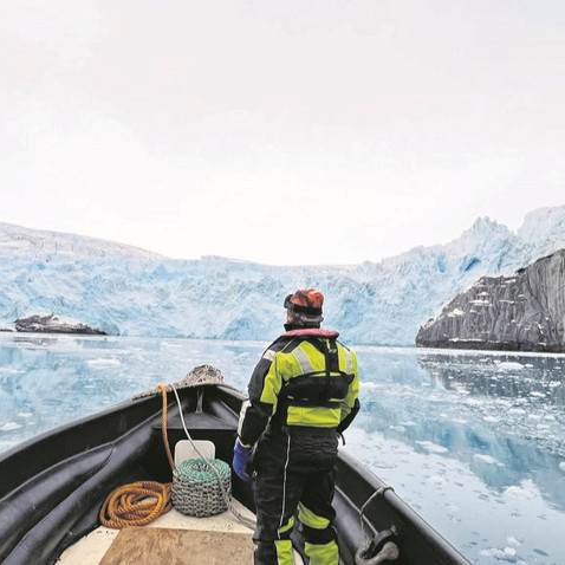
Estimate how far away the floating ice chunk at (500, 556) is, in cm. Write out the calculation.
Edge pixels: (479, 556), (517, 556)
Physical size ≈ 34.7 cm
Size in pixels = 517 - 479 = 38 px
Focal length ≈ 450 px
Depth = focal length * physical size / size in pixels = 450 * 34.7 / 38 = 410.9 cm
